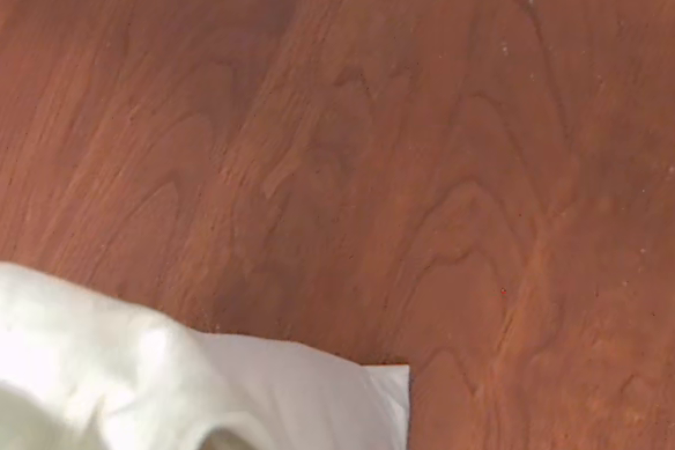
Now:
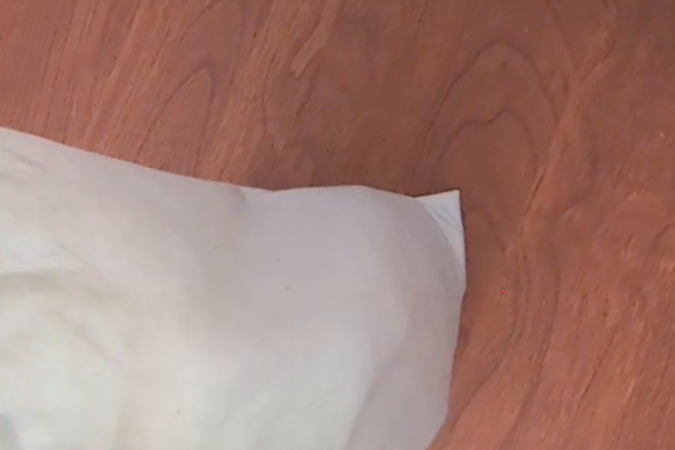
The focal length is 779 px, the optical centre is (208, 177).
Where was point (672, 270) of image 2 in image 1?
[637, 420]
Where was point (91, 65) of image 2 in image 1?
[50, 170]
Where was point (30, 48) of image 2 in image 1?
out of view
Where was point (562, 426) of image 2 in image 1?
out of view
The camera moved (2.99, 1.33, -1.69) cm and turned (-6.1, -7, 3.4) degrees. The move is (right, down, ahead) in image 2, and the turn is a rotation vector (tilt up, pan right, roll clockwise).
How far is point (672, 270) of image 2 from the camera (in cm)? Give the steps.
Match in image 1: (637, 420)
Lens distortion: small, but non-square pixels can throw off triangulation
Depth by eye ≈ 33.4 cm
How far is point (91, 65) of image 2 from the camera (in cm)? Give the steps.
Match in image 1: (50, 170)
Lens distortion: small, but non-square pixels can throw off triangulation
Depth by eye ≈ 41.9 cm
